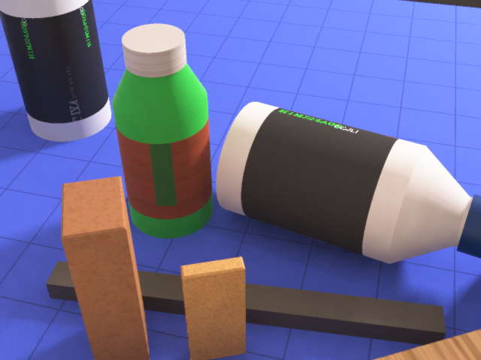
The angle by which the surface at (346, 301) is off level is 0°.
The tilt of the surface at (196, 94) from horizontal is 63°.
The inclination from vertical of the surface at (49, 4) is 0°.
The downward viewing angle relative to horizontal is 40°.
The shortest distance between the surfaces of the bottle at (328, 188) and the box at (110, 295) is 0.068 m.
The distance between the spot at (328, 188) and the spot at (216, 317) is 0.085 m.
